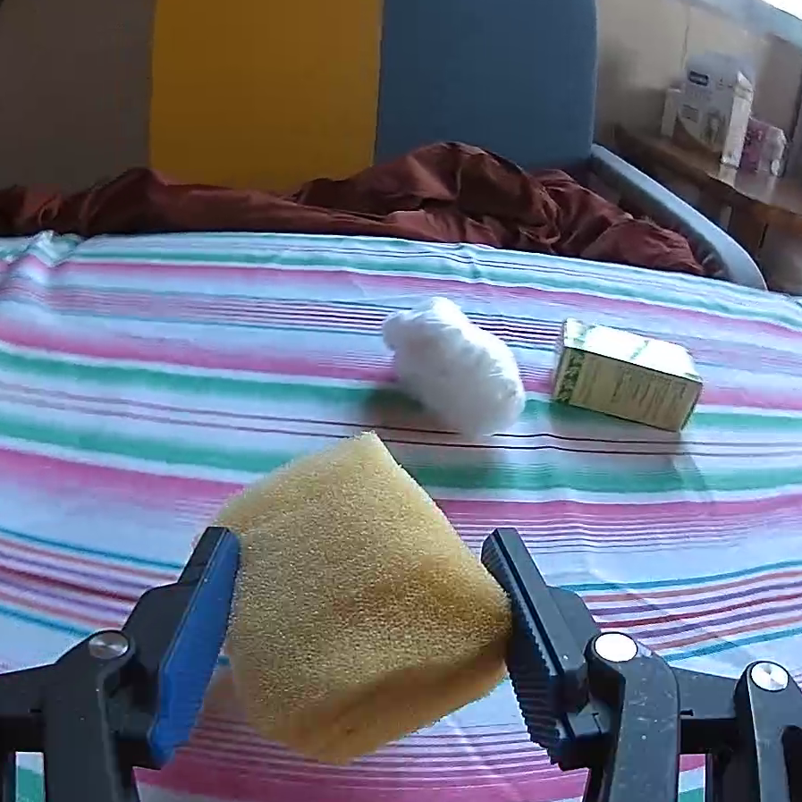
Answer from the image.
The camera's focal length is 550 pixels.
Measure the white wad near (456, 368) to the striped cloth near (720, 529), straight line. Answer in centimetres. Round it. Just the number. 13
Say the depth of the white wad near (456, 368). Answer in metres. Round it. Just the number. 0.21
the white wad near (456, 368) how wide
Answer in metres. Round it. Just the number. 0.04
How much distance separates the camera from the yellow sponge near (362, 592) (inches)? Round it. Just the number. 4
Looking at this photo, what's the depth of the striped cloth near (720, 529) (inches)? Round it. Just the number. 7
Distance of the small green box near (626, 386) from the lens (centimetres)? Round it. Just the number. 23
